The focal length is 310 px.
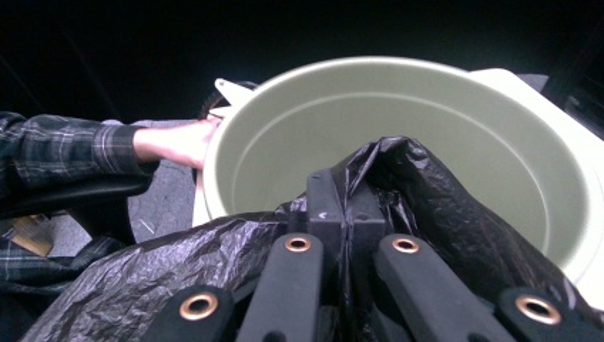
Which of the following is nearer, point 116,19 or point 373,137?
point 373,137

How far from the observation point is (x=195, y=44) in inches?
45.93

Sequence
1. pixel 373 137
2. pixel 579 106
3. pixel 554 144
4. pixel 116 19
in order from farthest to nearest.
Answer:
pixel 579 106 > pixel 116 19 > pixel 373 137 > pixel 554 144

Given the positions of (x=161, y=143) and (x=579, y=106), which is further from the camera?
(x=579, y=106)

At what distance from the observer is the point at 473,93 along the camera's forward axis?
9.13 inches

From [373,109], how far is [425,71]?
0.05 metres

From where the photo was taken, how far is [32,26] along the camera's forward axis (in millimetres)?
1023

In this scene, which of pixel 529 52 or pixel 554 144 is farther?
pixel 529 52

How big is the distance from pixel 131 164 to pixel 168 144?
0.223ft

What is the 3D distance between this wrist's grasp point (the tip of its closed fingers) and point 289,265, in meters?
0.05

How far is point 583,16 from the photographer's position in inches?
47.01

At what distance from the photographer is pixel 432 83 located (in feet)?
0.82

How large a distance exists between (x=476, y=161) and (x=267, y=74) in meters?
1.16

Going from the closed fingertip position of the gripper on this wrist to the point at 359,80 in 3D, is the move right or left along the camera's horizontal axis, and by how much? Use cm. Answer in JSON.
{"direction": "right", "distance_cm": 4.1}

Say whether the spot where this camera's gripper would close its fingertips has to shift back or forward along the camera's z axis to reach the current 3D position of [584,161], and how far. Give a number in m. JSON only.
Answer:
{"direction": "forward", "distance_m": 0.055}

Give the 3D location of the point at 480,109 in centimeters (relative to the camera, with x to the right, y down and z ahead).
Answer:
(13.5, -4.7, 23.2)

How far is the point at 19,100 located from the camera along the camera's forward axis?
3.371 ft

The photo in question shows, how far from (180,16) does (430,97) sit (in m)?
1.10

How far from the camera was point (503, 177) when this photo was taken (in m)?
0.22

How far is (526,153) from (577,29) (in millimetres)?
1492

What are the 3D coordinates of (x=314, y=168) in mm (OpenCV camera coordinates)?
(12, -2, 295)

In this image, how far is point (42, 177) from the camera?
429 mm

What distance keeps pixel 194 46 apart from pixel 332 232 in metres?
1.26

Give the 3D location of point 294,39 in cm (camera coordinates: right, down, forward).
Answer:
(-2.9, -51.3, 120.3)

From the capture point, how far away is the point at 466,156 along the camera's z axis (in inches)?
9.85

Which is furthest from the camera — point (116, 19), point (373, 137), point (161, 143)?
point (116, 19)

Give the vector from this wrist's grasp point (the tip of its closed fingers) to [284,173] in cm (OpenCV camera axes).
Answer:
(-2.4, -0.5, 16.6)
